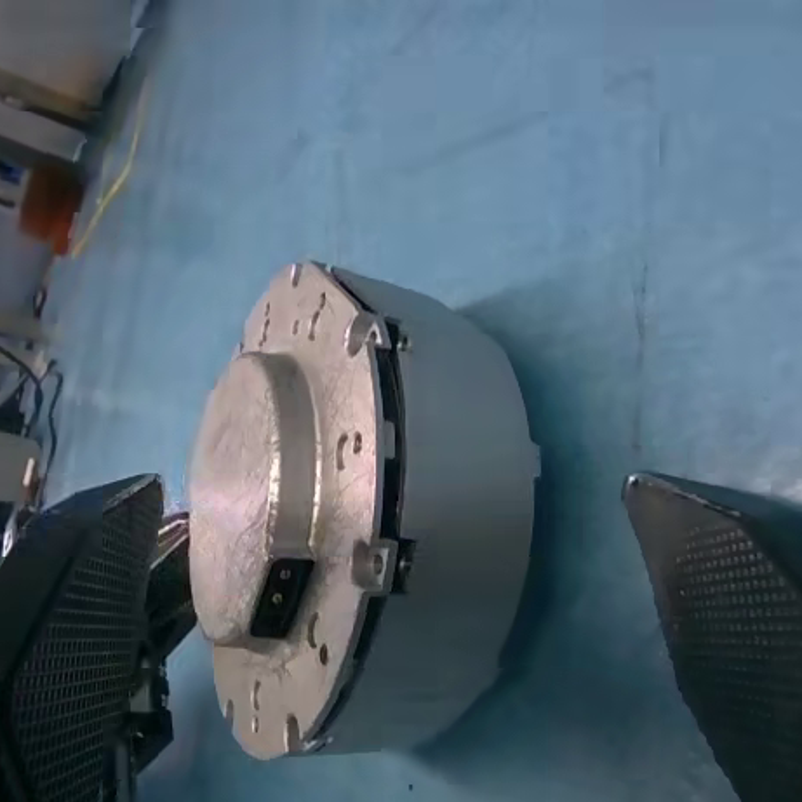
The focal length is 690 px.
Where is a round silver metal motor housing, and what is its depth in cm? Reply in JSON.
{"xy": [366, 468], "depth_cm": 9.5}
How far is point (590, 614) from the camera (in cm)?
10.8
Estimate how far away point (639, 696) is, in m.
0.098
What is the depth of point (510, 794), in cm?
11.3
